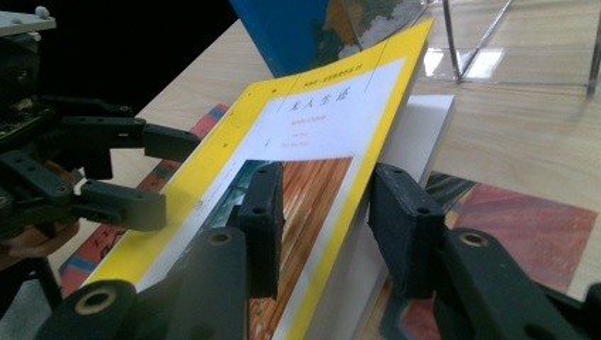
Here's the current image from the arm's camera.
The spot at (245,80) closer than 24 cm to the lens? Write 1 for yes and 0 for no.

0

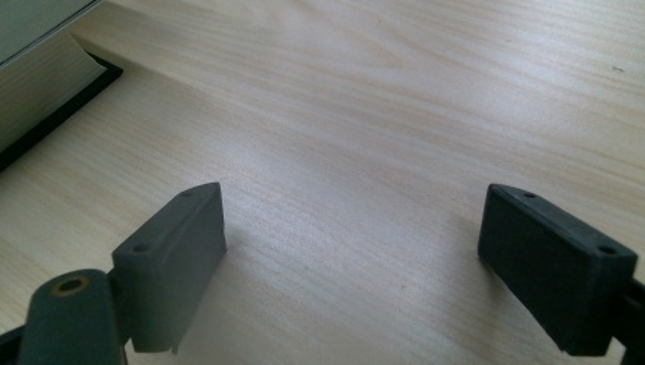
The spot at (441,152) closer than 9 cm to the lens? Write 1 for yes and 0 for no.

0

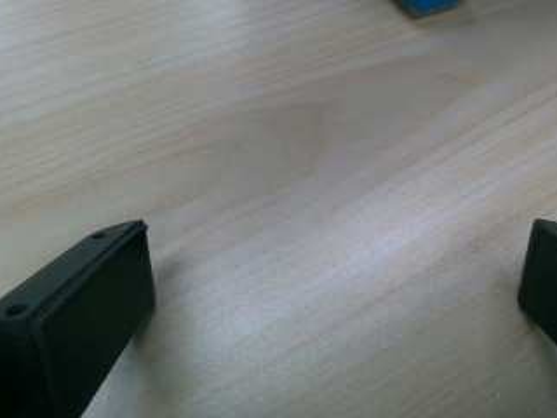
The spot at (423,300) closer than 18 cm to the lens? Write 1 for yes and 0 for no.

1

